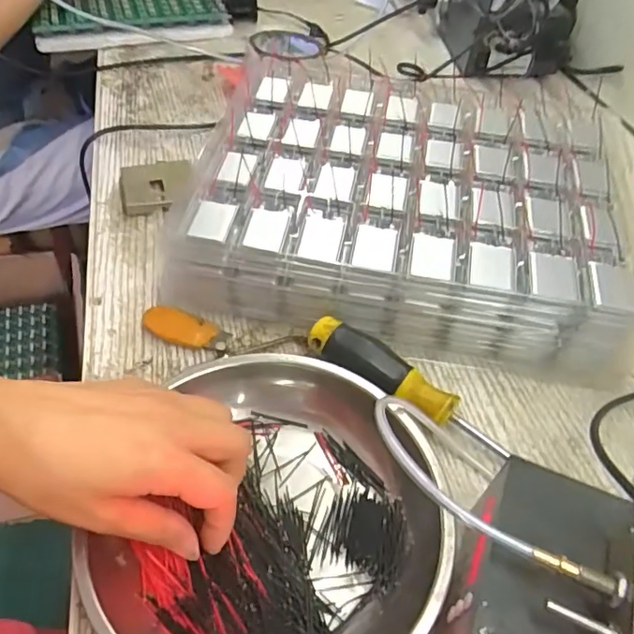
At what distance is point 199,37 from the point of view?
2.287ft

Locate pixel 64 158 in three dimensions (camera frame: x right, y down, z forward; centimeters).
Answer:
(-35.4, -22.1, 74.7)

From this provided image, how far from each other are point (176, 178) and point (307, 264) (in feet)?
0.664

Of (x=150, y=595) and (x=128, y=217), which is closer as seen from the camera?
(x=150, y=595)

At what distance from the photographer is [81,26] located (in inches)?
25.95

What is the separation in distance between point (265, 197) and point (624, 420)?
0.283 metres

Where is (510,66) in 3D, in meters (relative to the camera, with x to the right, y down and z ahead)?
(0.222, -0.287, 0.656)

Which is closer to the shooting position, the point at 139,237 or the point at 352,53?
the point at 139,237

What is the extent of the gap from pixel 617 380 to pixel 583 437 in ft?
0.173

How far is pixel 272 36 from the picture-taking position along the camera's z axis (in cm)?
62.2

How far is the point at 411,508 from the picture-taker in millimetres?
300

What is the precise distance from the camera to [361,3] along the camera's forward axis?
2.599 feet

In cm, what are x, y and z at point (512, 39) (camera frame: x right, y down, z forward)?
(21.2, -30.1, 62.2)

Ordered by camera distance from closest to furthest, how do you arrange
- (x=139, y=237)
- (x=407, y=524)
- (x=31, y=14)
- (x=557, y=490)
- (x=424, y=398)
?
(x=557, y=490) → (x=407, y=524) → (x=424, y=398) → (x=139, y=237) → (x=31, y=14)

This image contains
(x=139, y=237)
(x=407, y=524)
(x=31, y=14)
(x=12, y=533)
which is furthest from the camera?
(x=12, y=533)

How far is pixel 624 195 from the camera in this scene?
16.43 inches

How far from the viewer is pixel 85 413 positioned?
0.770 ft

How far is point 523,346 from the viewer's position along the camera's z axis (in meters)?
0.366

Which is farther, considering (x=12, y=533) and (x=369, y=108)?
(x=12, y=533)

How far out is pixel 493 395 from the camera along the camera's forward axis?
1.206 feet

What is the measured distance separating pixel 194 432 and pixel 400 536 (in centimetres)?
12.5

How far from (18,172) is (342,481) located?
67.5 cm

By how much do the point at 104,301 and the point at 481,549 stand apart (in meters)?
0.310
